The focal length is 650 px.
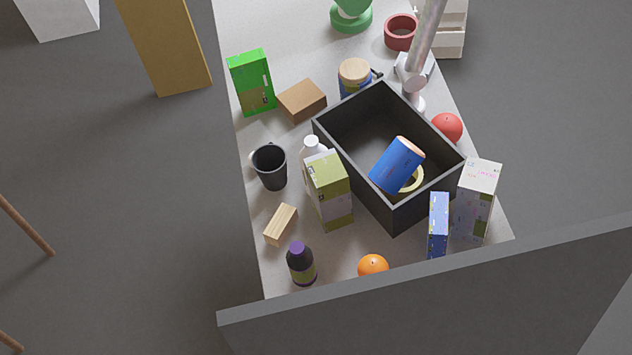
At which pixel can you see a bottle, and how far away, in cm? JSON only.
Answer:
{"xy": [301, 264], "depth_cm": 127.3}

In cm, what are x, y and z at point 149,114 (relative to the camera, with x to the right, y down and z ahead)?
(-73.5, -27.9, 287.0)

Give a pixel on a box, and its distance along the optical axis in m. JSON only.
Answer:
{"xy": [301, 101], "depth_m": 1.580}

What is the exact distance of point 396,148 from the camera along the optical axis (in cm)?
132.6

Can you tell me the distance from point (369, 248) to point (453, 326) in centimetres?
45.9

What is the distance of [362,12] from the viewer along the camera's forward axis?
5.613 feet

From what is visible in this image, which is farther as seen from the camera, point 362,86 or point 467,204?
point 362,86

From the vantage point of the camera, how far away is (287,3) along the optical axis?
6.059 feet

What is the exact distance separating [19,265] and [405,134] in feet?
5.65

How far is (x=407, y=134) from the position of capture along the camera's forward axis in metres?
1.53

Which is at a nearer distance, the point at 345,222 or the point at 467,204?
the point at 467,204

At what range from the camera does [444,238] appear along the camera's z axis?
1198 mm

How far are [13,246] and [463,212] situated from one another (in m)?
1.97

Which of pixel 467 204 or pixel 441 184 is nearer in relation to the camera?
pixel 467 204

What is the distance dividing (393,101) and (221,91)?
5.059ft

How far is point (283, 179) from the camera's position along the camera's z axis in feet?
4.81

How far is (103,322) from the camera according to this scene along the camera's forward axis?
7.644ft

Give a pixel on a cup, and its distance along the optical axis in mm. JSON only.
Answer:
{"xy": [269, 163], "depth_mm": 1494}

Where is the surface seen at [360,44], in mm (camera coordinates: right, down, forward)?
(119, -356, 1726)

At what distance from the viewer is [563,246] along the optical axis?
2.591ft

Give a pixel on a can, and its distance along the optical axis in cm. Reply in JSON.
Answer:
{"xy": [396, 166], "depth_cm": 132.5}
